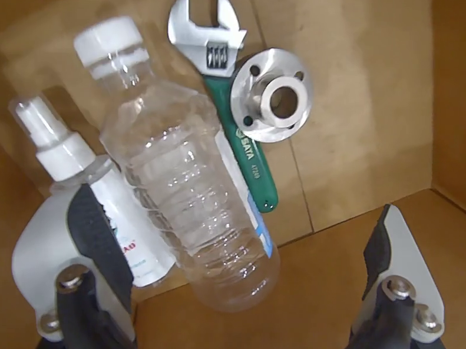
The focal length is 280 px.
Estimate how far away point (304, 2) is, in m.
0.171
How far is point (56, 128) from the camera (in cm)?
15.8
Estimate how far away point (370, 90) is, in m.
0.206
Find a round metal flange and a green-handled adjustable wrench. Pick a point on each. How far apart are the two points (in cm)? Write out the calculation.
Round metal flange: pixel (271, 90), depth: about 16.3 cm
Green-handled adjustable wrench: pixel (213, 49), depth: about 16.6 cm
Gap across the image: about 4.3 cm
Depth gap = 16.6 - 16.3 = 0.3 cm
Straight-line distance = sqrt(gap across the image^2 + depth gap^2) = sqrt(4.3^2 + 0.3^2) = 4.3 cm
